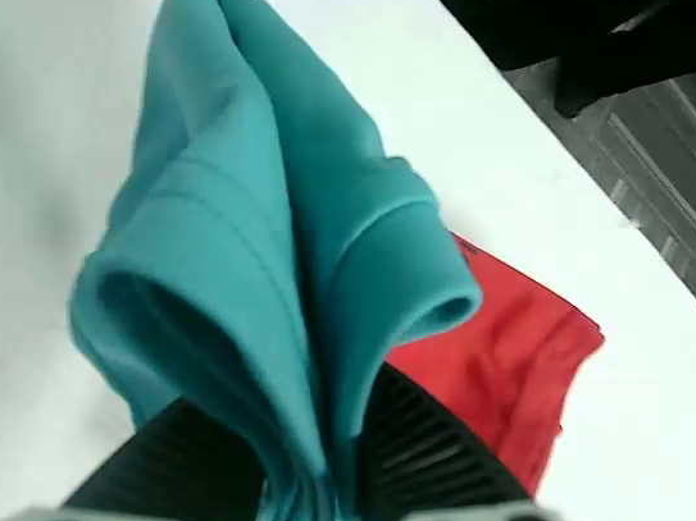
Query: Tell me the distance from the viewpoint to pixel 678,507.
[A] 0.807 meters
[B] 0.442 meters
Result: [B] 0.442 meters
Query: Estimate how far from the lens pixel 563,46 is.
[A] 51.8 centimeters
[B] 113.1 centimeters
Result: [B] 113.1 centimeters
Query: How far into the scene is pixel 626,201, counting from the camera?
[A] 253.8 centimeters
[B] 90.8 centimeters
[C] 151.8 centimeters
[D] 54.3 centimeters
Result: [C] 151.8 centimeters
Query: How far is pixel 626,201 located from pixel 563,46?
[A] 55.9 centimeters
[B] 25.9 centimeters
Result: [A] 55.9 centimeters
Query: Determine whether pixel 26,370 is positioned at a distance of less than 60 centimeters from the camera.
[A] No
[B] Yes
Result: [B] Yes
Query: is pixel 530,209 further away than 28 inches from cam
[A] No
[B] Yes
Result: [A] No
